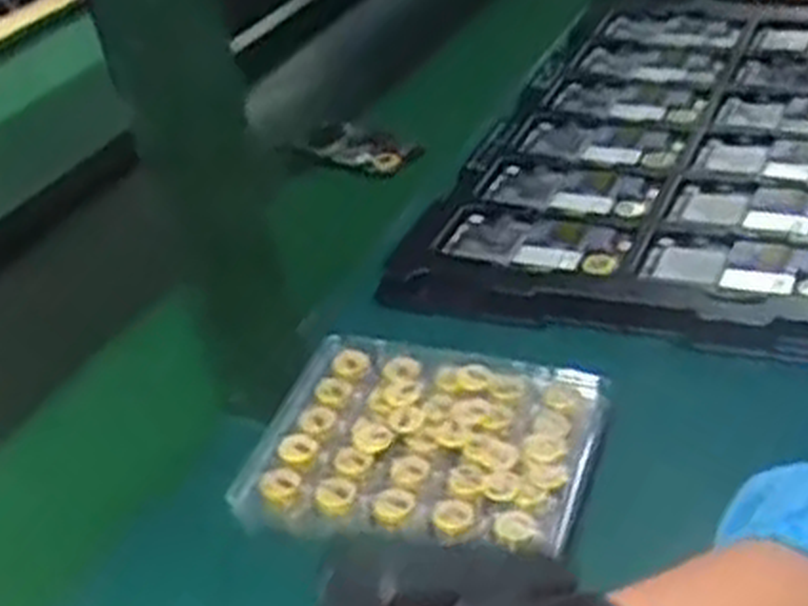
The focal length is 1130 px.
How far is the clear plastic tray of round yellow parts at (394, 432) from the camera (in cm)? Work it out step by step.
Endpoints: (264, 432), (589, 481)
True size ≈ 18.0 cm
Size in the image = √((589 − 264)² + (481 − 432)²) = 329 px
Distance from the camera = focal length × true size ÷ size in the image = 1130 × 18.0 ÷ 329 = 61.8 cm
